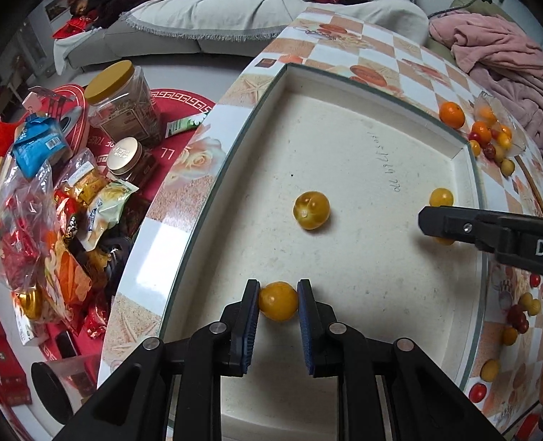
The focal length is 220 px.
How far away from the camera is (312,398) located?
108 mm

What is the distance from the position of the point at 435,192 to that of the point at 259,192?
147 millimetres

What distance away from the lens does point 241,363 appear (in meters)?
0.064

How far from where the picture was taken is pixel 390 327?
0.124 m

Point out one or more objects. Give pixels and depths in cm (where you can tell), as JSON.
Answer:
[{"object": "clear bag", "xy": [499, 125]}, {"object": "yellow cherry tomato", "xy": [278, 302], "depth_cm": 11.0}, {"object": "shallow cream tray", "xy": [367, 89], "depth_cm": 16.6}]

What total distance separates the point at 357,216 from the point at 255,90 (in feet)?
0.528

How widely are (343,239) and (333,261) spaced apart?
0.017 m

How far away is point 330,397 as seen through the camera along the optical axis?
0.108m

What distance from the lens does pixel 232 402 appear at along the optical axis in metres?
0.107

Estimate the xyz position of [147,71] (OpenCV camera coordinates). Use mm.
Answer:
(-835, -1001, 1053)

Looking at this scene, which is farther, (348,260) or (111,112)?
(111,112)

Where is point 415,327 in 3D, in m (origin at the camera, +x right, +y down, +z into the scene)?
(0.106, 0.078, 0.123)

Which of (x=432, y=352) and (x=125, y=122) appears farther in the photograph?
(x=125, y=122)

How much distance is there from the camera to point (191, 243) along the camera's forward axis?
120 mm

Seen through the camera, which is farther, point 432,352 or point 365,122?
point 365,122

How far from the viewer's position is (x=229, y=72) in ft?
3.263

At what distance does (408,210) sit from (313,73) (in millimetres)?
150

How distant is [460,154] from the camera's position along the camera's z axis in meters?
0.169
